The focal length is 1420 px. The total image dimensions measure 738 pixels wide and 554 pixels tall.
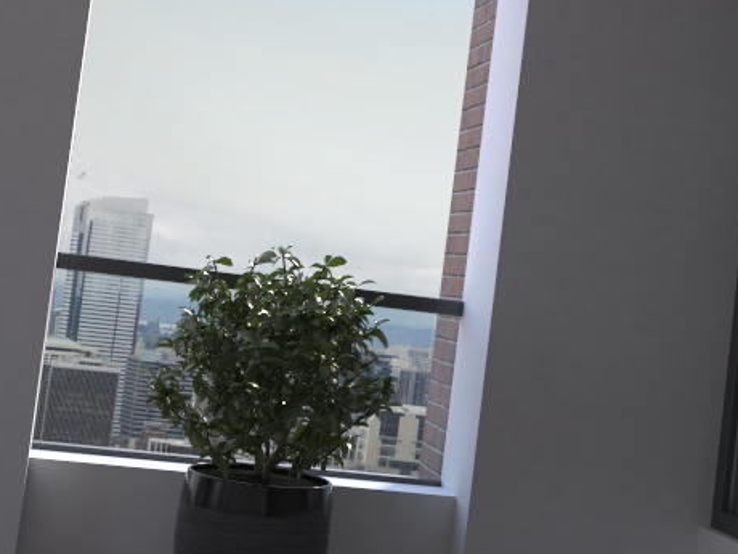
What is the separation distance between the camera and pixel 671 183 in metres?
4.43

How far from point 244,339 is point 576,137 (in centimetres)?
122

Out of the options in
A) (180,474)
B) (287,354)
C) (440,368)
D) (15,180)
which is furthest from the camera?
(440,368)

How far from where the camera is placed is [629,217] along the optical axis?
4406mm

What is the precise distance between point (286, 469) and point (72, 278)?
887 mm

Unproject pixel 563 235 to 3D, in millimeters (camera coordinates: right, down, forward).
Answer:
(599, -129, 4363)

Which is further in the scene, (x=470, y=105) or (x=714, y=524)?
(x=470, y=105)

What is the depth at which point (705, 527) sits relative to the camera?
4.45m

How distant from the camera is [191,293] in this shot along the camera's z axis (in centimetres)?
414

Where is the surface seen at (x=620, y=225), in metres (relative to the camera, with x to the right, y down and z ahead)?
(0.78, -0.16, 4.40)

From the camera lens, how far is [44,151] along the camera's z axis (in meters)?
4.05

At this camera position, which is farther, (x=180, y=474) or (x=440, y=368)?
(x=440, y=368)

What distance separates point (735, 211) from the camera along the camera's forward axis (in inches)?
176

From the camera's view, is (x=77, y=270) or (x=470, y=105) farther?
(x=470, y=105)

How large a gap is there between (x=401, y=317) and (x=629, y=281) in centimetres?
74

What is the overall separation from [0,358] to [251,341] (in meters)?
0.78

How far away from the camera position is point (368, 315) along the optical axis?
4596 millimetres

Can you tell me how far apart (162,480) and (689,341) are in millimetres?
1672

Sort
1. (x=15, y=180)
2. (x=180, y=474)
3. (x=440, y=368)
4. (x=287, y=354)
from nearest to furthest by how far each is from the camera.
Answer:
(x=287, y=354) → (x=15, y=180) → (x=180, y=474) → (x=440, y=368)

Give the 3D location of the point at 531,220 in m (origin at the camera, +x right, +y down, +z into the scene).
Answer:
(0.50, -0.17, 4.34)

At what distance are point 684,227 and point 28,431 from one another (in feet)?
6.80

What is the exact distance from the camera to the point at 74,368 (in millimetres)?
4415

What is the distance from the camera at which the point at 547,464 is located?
4.37m
